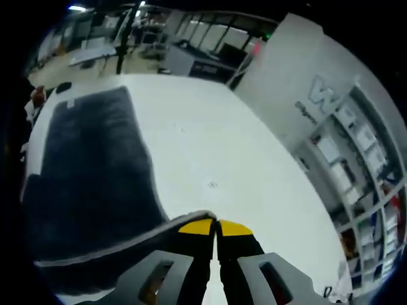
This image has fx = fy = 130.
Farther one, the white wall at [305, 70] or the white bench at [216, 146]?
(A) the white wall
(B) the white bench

A

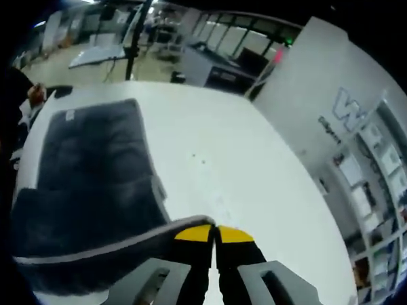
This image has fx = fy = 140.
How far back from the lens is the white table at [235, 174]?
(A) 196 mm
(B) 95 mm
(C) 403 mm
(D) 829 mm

C

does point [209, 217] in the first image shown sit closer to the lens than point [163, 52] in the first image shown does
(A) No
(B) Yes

B

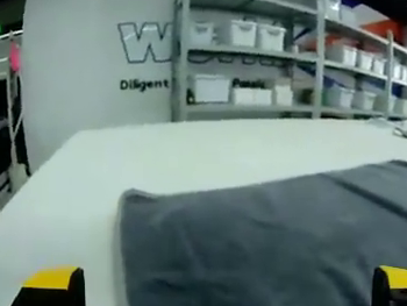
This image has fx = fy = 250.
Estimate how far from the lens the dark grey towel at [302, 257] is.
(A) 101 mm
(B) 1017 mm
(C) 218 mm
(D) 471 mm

C

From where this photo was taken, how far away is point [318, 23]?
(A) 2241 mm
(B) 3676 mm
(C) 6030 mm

A

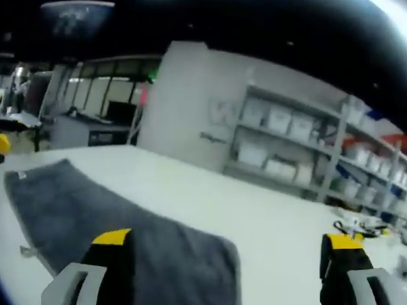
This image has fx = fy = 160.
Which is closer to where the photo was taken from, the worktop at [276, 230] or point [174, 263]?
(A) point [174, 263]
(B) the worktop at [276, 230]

A

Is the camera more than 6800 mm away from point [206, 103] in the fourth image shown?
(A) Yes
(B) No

B

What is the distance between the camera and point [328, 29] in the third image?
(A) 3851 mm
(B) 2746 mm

B

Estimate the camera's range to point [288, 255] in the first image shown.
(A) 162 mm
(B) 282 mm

B

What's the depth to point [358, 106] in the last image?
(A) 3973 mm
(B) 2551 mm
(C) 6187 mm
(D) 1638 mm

D

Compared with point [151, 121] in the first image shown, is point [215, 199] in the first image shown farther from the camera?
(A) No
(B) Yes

A

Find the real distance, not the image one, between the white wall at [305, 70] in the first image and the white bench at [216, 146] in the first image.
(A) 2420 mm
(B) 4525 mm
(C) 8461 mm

A

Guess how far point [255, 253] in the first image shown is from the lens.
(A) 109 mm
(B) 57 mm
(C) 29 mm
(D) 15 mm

B

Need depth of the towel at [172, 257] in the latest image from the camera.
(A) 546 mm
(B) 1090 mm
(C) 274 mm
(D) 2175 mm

C

